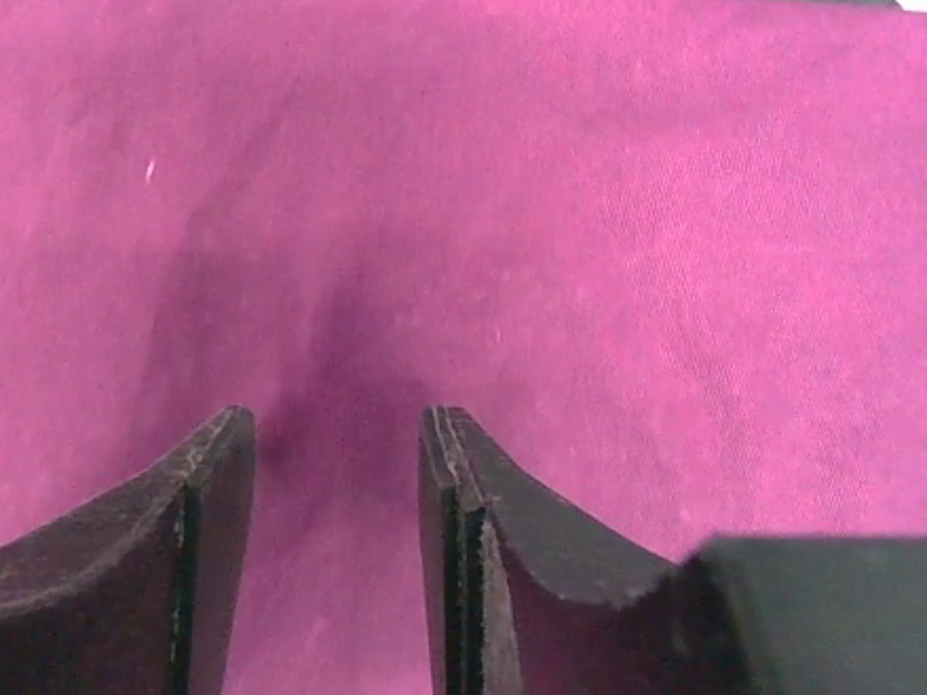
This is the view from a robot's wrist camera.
In the gripper's forward direction, the gap from the tips to the cloth located at (719, 250) measures 4 centimetres.
In this image, the cloth located at (719, 250) sits on the gripper's right.
